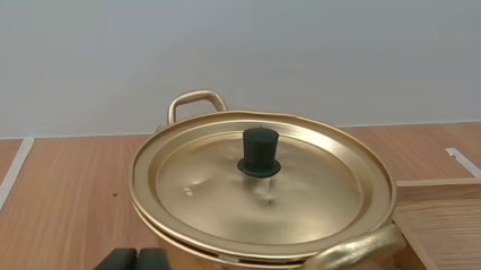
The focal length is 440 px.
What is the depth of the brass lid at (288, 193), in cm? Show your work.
Physical size ≈ 16.5 cm
Edge pixels: (138, 152), (387, 220)
Size in the image = √((387 − 138)² + (220 − 152)²) = 258 px
Depth = focal length × physical size / size in the image = 440 × 16.5 / 258 = 28.1 cm
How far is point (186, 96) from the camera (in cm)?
35.8
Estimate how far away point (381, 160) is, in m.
0.291
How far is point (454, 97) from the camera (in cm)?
49.0
